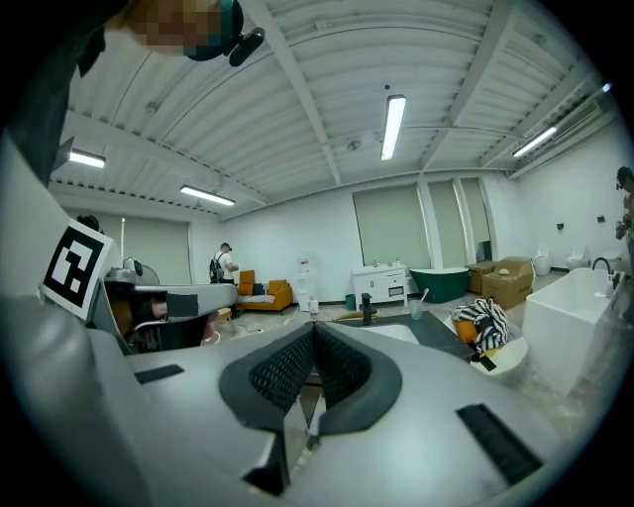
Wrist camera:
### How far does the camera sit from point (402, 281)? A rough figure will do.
8 ft

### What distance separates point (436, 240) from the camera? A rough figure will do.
9 ft

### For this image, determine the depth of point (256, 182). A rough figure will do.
9 ft

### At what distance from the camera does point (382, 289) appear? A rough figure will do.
8 ft

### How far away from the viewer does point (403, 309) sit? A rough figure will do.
8 ft

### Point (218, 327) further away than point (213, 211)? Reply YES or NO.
NO

